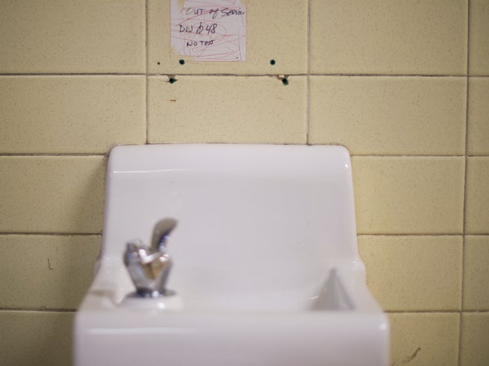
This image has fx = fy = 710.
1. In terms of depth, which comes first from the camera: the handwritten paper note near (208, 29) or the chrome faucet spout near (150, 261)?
the chrome faucet spout
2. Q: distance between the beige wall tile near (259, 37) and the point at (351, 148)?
About 0.19 m, straight-line.
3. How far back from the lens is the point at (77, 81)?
Estimated at 0.93 m.
